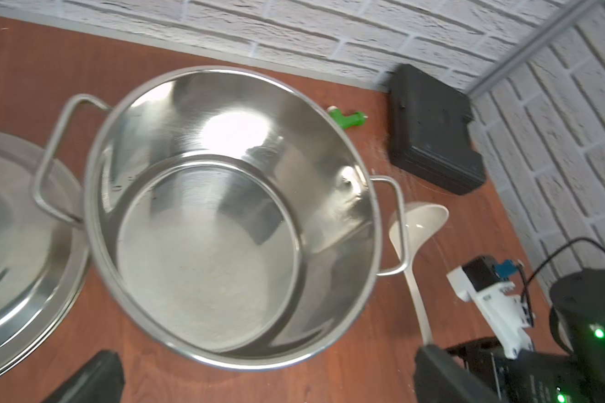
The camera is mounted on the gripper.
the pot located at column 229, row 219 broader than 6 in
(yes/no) yes
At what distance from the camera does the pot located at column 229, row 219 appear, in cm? 42.0
